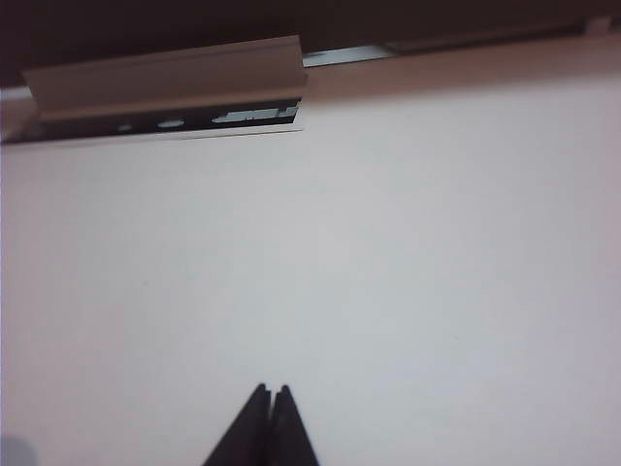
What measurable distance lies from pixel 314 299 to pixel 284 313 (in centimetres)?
2.0

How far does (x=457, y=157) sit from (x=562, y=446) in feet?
0.71

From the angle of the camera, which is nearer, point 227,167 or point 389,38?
point 227,167

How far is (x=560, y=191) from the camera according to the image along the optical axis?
29.5 centimetres

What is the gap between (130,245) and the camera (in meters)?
0.34

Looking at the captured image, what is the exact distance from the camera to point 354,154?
1.233ft

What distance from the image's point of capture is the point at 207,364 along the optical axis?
0.803 ft

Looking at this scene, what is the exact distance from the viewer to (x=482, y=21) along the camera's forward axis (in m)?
0.48

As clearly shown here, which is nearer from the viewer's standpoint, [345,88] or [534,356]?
[534,356]

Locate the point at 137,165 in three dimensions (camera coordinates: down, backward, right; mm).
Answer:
(-65, -438, -177)

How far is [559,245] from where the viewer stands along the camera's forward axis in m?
0.26

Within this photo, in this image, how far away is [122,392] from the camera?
9.48 inches

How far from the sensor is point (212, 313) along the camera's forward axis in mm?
272

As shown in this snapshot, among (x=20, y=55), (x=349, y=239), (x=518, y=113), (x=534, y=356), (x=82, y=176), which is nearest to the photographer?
(x=534, y=356)

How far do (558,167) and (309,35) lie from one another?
1.039 feet

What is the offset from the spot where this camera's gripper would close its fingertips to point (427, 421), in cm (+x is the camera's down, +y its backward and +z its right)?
(4.9, -10.5, 5.9)

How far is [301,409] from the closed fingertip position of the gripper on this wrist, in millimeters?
130

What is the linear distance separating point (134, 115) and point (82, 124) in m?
0.07

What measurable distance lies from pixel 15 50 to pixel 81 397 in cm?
51.2

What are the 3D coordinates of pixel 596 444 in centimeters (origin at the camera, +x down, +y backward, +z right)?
(8.8, -18.2, 11.6)

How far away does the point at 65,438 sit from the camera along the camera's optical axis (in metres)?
0.23

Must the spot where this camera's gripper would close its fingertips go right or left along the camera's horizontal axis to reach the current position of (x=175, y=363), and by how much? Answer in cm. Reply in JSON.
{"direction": "left", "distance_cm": 7.0}

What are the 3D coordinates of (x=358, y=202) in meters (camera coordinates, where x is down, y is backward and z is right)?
(-0.022, -0.327, 0.032)

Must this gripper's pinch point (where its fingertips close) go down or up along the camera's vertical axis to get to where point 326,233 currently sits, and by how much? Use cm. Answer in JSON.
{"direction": "up", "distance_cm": 3.6}

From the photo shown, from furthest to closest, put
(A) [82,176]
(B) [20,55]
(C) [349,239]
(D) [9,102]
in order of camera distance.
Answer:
(D) [9,102]
(B) [20,55]
(A) [82,176]
(C) [349,239]

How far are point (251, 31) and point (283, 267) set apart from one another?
1.091 ft

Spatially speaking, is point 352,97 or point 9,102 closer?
point 352,97
